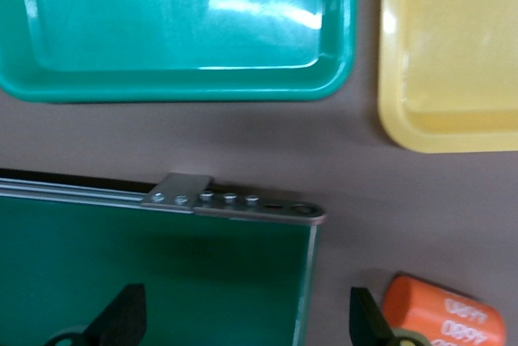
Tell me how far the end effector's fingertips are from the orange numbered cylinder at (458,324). About 205 mm
